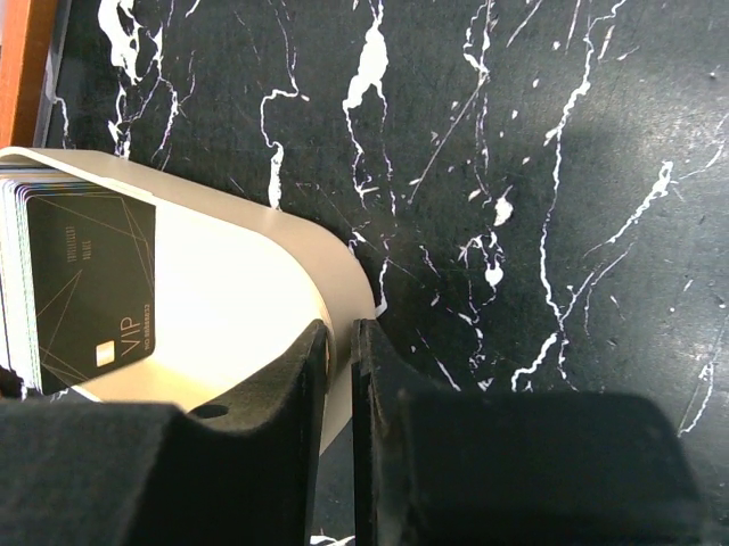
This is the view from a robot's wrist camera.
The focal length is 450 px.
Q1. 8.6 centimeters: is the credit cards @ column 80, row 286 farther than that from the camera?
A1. yes

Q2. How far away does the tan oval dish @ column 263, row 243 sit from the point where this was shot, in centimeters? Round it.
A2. 14 centimeters

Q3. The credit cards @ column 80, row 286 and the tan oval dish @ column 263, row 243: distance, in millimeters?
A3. 100 millimeters

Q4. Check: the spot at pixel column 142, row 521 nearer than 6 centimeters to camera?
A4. yes

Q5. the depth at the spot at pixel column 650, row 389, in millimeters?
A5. 142 millimeters

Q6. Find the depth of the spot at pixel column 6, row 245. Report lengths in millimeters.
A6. 163 millimeters

